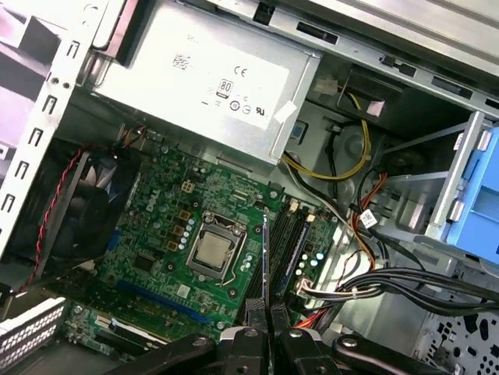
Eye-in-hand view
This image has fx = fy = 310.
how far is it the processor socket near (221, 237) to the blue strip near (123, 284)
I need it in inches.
The distance is about 4.7 in.
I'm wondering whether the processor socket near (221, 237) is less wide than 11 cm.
Yes.
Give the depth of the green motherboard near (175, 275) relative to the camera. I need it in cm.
Looks like 34.4 cm.
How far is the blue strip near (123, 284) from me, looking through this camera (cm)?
It's roughly 33.7 cm from the lens.
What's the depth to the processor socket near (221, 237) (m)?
The camera is 0.338 m from the processor socket near (221, 237).
